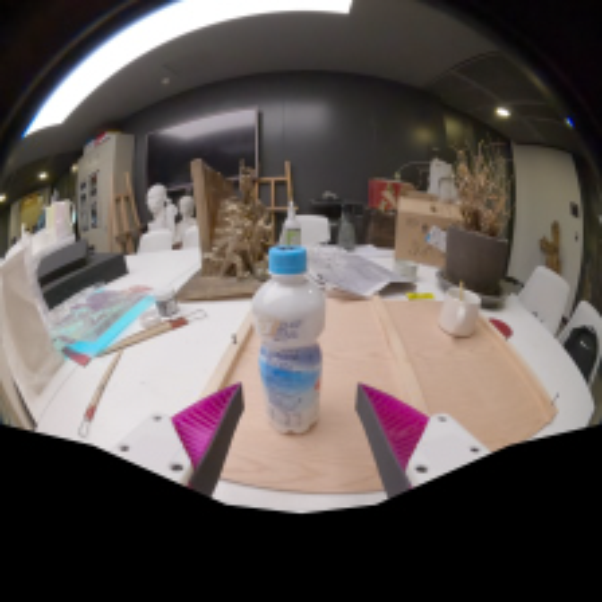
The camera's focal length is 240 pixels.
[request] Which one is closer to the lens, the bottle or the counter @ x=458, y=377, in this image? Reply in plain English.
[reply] The bottle, it seems.
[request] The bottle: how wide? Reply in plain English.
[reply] Close to 45 millimeters.
